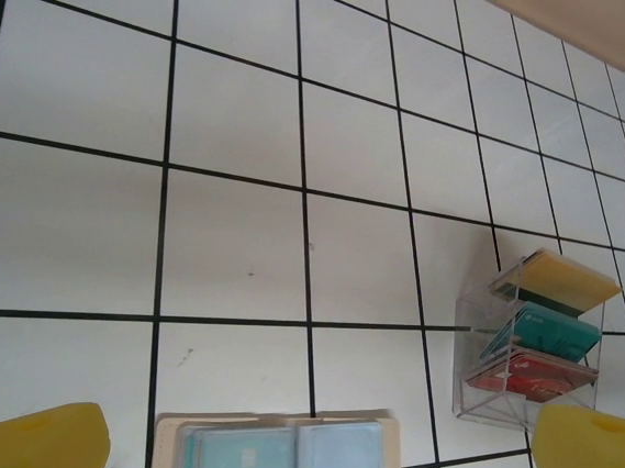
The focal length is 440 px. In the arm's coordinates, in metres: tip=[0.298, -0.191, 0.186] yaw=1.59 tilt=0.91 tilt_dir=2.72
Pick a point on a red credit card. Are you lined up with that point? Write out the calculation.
Red credit card: at (539, 378)
Where the gripper would land if lowered straight down: (166, 418)
Offset right in the picture ≈ 0.259 m
Offset up in the picture ≈ 0.029 m
Picture right, in the arm's axes = (cos(yaw), sin(yaw)) = (cos(1.59), sin(1.59)) = (-0.019, 1.000)
Picture up, in the arm's axes = (-sin(yaw), cos(yaw)) = (-1.000, -0.019)
Move = offset right × picture right + offset up × picture up = 0.259 × (-0.019, 1.000) + 0.029 × (-1.000, -0.019) = (-0.034, 0.258) m
Goal = tip + move = (0.298, -0.191) + (-0.034, 0.258) = (0.264, 0.067) m
Distance to move = √((-0.034)² + 0.258²) = 0.260 m
Lined up (within 0.02 m)? 0.260 ≥ 0.02, so no
